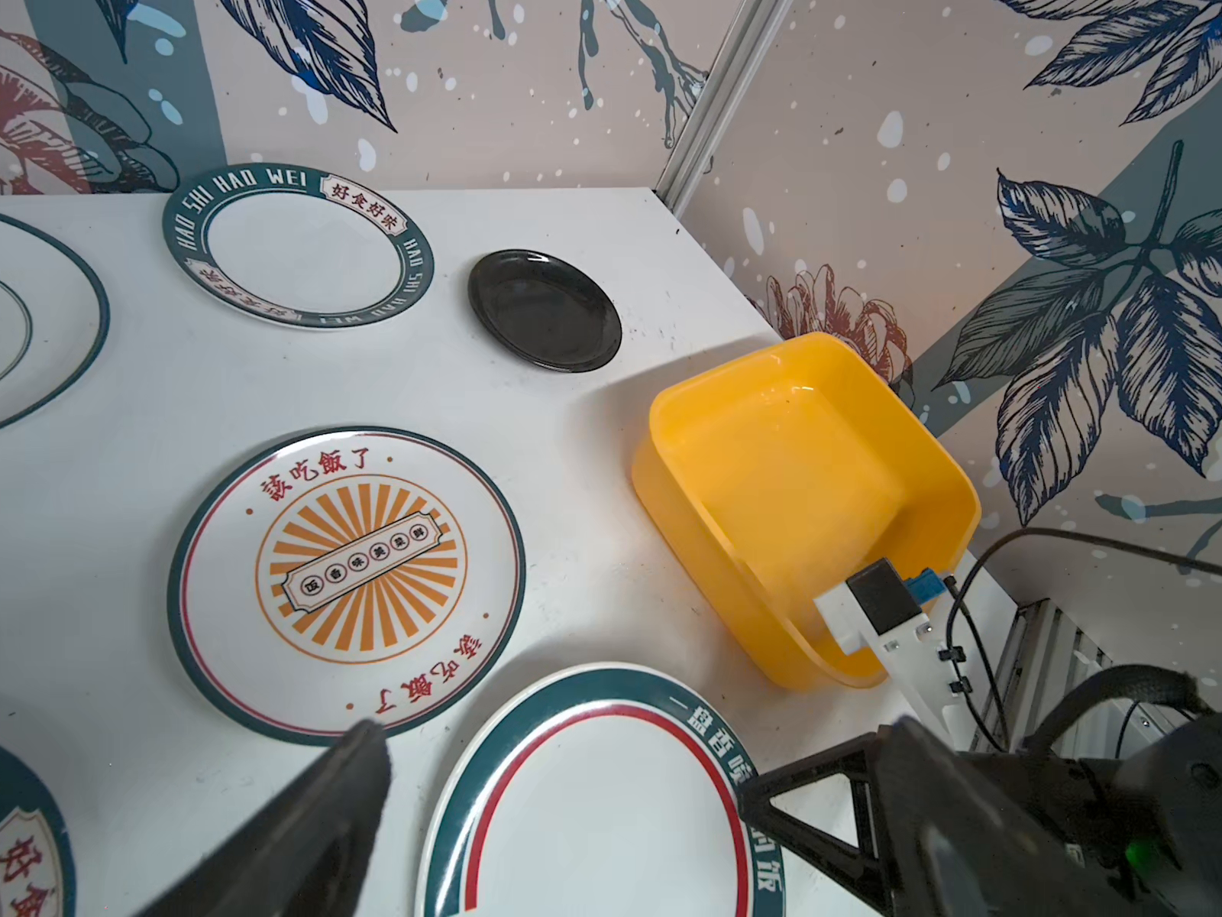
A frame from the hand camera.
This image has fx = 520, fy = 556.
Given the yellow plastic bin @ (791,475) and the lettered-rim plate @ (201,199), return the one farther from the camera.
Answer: The yellow plastic bin
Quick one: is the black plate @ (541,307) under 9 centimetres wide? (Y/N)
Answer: N
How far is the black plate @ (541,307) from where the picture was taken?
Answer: 507 millimetres
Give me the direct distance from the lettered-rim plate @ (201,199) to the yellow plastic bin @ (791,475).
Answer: 552 millimetres
